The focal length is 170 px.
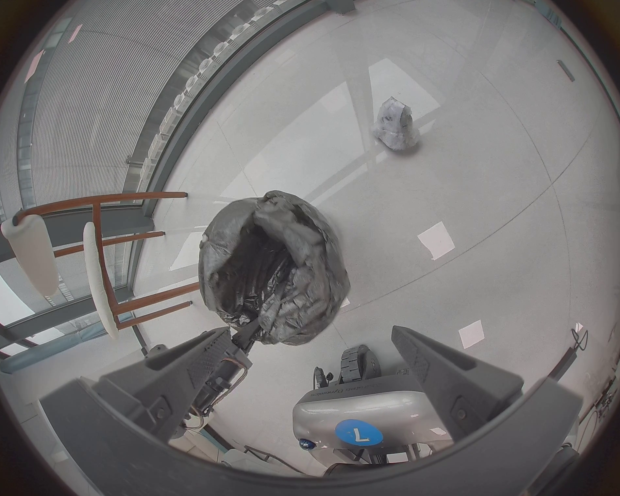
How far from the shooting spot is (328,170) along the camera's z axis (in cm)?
40.6

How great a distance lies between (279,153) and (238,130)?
209mm

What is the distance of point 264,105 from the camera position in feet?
1.41

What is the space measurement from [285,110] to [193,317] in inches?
41.28

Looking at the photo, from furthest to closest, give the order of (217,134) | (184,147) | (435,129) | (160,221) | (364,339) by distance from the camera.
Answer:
(160,221) > (184,147) > (217,134) > (364,339) > (435,129)

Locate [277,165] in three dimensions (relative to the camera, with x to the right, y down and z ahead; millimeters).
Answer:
(-93, -236, 451)

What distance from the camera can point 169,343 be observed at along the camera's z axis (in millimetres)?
1096

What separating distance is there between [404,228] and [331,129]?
0.31 m

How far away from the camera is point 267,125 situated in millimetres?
439

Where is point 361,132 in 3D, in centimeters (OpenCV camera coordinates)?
(12.6, -28.5, 35.5)

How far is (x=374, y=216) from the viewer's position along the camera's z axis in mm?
383

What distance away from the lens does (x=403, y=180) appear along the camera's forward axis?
34.2cm

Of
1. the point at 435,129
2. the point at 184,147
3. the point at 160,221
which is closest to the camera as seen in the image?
the point at 435,129

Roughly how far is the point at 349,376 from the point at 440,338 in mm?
269

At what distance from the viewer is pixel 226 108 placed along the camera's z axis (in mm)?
486

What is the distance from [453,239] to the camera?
31.4 centimetres

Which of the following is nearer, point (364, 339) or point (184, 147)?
point (364, 339)

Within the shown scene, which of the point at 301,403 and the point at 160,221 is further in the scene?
the point at 160,221

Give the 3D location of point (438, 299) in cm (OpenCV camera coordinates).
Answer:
(32.0, 12.6, 34.4)

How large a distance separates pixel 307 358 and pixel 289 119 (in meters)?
0.77

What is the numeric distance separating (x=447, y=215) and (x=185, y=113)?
1.03m

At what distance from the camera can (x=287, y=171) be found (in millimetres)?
444

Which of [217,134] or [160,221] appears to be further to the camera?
[160,221]
